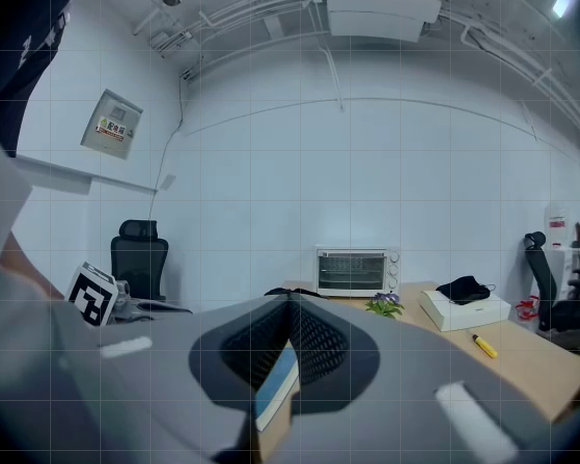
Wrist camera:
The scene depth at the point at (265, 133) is 109.9 centimeters.
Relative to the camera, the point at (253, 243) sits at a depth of 111.3 centimeters.
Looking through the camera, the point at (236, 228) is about 115.0 centimeters away.
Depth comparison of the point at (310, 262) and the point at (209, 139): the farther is the point at (209, 139).
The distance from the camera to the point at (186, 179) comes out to 129.8 centimeters.
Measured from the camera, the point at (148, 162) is 112.5 centimeters away.
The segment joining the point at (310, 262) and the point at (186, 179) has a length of 134.5 centimeters.
